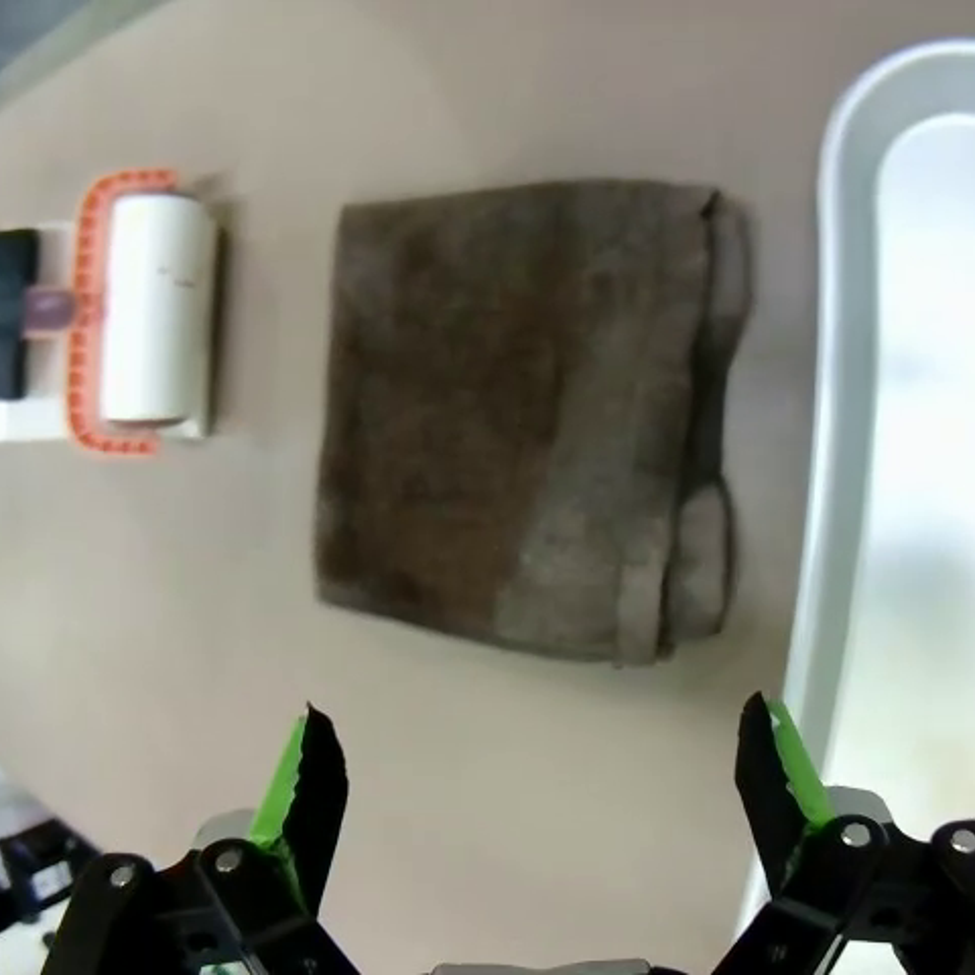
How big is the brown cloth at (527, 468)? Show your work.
Actual size ~ 16.3 cm
Edges: (517, 646), (545, 186)
Size in the image = sqrt((545 - 517)**2 + (646 - 186)**2) = 461 px
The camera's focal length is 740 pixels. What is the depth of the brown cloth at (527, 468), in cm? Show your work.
Depth = focal length * actual size / size in the image = 740 * 16.3 / 461 = 26.2 cm
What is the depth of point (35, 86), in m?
0.425
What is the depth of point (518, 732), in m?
0.285
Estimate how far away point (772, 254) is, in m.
0.221
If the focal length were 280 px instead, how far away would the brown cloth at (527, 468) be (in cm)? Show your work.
Depth = focal length * actual size / size in the image = 280 * 16.3 / 461 = 9.9 cm
